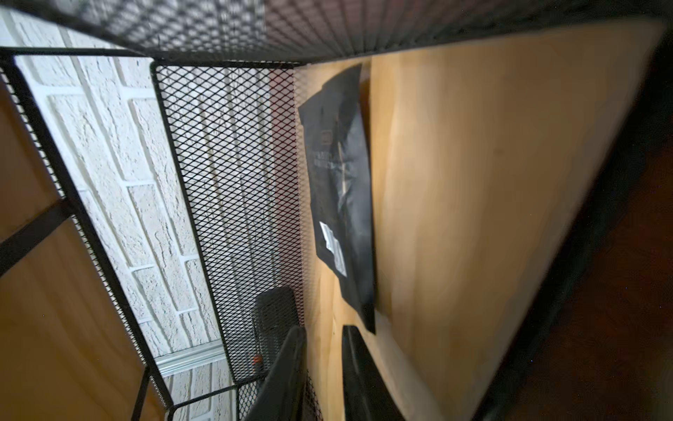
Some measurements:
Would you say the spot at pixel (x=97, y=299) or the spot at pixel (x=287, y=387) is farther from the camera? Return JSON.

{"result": "spot at pixel (x=97, y=299)"}

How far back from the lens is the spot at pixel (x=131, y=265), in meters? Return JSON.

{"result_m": 0.457}

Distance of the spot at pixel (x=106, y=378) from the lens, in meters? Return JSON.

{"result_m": 0.159}

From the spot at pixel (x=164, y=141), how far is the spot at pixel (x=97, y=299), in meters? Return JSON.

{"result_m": 0.302}

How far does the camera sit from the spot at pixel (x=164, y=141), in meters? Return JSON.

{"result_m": 0.391}

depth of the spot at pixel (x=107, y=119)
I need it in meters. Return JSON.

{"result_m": 0.356}

